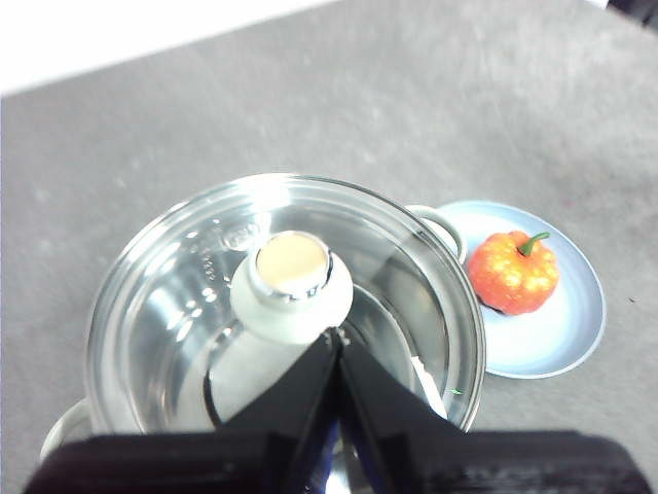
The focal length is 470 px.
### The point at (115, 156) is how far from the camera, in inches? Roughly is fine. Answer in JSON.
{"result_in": 22}

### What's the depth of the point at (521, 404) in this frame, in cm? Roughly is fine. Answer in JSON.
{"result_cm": 41}

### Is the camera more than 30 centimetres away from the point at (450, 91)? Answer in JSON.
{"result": true}

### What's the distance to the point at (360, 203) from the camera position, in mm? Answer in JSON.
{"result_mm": 362}

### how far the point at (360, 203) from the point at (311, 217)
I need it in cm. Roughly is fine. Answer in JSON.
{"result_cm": 4}

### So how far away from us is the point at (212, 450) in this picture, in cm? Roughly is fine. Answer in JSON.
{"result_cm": 5}

